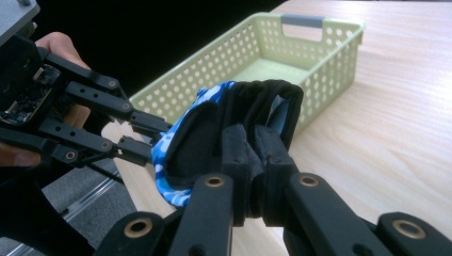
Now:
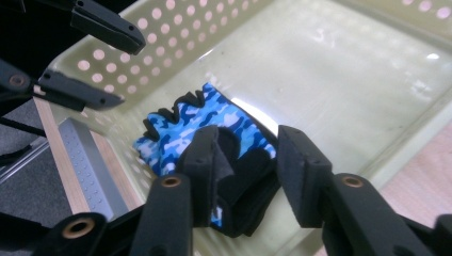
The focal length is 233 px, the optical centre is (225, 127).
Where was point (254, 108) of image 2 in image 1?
hidden
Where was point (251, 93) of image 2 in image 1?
hidden
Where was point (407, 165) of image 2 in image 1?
[315, 134]
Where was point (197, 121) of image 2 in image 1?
hidden
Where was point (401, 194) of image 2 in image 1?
[310, 148]
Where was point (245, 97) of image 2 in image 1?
hidden
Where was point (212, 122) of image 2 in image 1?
hidden
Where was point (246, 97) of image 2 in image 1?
hidden
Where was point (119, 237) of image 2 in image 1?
on the gripper
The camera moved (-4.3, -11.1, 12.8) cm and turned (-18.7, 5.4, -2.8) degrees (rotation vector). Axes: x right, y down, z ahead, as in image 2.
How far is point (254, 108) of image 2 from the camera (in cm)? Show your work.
Match in image 1: hidden, so can't triangulate
Depth ≈ 21.4 cm
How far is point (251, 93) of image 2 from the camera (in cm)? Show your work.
Match in image 1: hidden, so can't triangulate
Depth ≈ 22.2 cm
